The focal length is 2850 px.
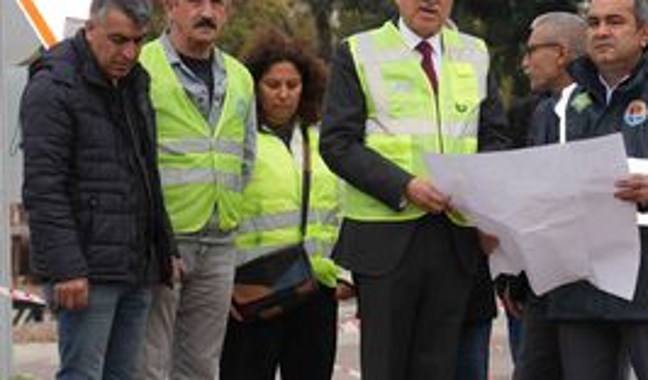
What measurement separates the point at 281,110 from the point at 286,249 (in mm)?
635

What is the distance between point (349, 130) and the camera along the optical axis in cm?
995

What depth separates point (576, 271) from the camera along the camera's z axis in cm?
988

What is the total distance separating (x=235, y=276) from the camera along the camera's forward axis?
11.2 m

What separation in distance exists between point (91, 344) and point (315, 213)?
5.49 feet

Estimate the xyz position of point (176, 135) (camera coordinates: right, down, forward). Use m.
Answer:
(-0.55, -0.20, 10.60)

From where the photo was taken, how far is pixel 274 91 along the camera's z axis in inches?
456

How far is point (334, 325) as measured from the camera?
455 inches

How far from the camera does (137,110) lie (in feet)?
33.6

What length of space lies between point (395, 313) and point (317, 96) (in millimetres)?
1996

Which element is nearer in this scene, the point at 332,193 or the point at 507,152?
the point at 507,152

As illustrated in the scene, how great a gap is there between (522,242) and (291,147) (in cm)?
193

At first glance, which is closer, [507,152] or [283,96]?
[507,152]

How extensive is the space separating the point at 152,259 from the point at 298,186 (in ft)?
4.52

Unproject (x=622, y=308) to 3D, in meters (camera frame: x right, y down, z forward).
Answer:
(1.04, 0.41, 9.92)

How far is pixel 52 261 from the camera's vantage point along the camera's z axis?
32.5 ft

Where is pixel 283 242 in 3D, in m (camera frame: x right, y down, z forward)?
(-0.16, 0.21, 11.30)

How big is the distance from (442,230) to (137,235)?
42.8 inches

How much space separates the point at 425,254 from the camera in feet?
32.6

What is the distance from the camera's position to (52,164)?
32.6ft
